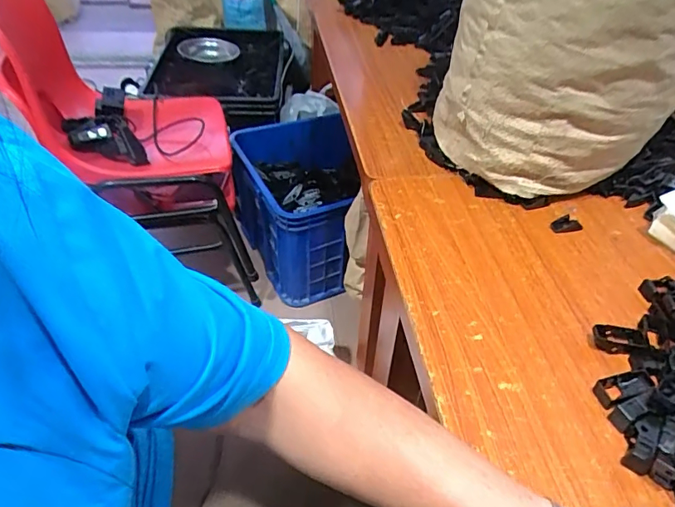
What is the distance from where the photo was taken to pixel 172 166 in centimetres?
102.2

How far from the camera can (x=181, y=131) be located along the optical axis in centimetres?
114.6

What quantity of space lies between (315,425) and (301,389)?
2.5 centimetres

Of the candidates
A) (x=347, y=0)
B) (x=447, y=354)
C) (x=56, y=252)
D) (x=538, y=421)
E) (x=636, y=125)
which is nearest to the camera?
(x=56, y=252)

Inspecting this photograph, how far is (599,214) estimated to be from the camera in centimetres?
63.4

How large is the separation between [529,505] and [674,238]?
1.461 ft

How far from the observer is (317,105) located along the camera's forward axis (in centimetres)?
166.1

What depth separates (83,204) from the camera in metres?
0.226

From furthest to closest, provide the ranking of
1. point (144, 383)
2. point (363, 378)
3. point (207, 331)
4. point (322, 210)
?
point (322, 210), point (363, 378), point (207, 331), point (144, 383)

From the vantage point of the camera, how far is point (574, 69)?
512 mm

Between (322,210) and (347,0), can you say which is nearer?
(322,210)

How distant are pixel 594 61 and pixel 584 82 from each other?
0.083 feet

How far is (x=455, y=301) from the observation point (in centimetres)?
50.8

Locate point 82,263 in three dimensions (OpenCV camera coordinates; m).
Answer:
(-0.111, 0.004, 0.218)

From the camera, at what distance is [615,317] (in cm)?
49.4

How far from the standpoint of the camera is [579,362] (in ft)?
1.499

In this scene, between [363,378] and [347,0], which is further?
[347,0]

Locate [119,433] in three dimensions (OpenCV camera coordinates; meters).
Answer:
(-0.108, 0.089, 0.247)

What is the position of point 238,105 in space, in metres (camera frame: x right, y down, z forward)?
(-0.300, -0.455, 1.503)

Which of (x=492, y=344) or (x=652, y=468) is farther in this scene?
(x=492, y=344)

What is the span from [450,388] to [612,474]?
0.144m

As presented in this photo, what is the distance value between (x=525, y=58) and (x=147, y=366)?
501 millimetres

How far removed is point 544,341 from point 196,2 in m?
1.901
